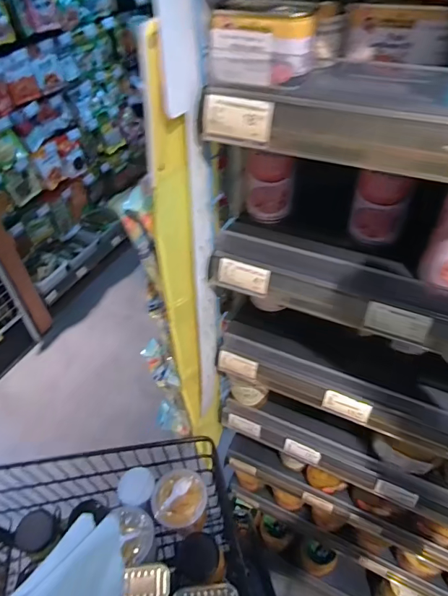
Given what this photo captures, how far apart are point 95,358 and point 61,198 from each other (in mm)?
988

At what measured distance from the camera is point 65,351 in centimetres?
219.8

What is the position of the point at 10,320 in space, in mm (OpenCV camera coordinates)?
(-1085, 116, 2060)

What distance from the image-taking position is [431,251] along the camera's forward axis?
443 millimetres

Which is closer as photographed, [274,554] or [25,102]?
[274,554]

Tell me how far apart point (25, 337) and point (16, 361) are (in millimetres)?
138

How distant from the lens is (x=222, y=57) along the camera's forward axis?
0.368 m

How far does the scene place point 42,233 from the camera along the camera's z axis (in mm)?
2352

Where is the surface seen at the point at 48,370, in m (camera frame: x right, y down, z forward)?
(-0.936, 0.386, 2.157)

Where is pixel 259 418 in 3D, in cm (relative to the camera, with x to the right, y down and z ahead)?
(7.0, 24.0, 81.0)

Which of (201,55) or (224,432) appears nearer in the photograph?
(201,55)

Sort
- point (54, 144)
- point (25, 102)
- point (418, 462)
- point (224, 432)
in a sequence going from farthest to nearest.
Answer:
point (54, 144) → point (25, 102) → point (224, 432) → point (418, 462)

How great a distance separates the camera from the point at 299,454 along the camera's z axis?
79.8 centimetres

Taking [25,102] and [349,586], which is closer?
[349,586]

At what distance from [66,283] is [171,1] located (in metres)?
2.261

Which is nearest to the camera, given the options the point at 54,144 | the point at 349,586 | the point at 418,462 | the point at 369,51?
the point at 369,51

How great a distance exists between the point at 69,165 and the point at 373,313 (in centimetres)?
222.6

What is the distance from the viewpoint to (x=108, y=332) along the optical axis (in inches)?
85.48

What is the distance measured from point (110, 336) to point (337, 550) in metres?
1.464

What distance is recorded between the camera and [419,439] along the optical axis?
0.593 meters

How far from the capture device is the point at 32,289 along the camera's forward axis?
2159 mm

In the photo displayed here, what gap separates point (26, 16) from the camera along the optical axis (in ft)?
6.086

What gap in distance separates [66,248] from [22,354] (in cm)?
76.5
